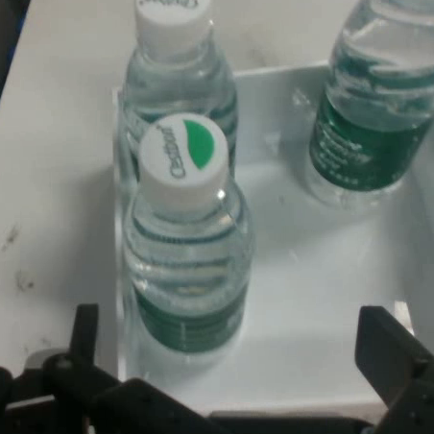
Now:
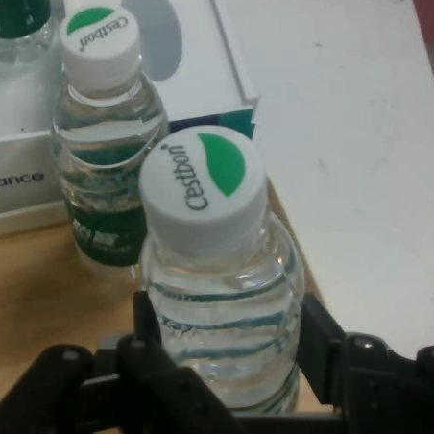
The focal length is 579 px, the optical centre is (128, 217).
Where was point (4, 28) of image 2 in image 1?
[360, 180]
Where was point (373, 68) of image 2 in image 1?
out of view
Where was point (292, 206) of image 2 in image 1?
out of view
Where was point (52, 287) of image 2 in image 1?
out of view
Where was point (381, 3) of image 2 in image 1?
out of view
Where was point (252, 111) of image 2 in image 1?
out of view
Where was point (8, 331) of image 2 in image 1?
out of view
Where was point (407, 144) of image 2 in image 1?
out of view
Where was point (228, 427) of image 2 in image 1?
on the gripper
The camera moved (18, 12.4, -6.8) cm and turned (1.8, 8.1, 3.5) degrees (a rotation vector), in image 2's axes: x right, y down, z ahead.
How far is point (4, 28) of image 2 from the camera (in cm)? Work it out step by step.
Match in image 1: (360, 180)
Lens distortion: small
With the camera's turn undone = (360, 180) rotated by (-1.8, -8.1, -3.5) degrees = (267, 188)
Parallax in x = 267 - 4 = 263 px
Pixels from centre = 267 - 128 = 139 px
Depth = (focal length * move right - pixels from centre * move ahead) / parallax = (579 * 18 - 139 * (-6.8)) / 263 = (10422 - (-945.2)) / 263 = 11367.2 / 263 = 43.2 cm
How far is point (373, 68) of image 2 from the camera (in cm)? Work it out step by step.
Match in image 1: out of view, so can't triangulate
Estimated depth: about 47.4 cm
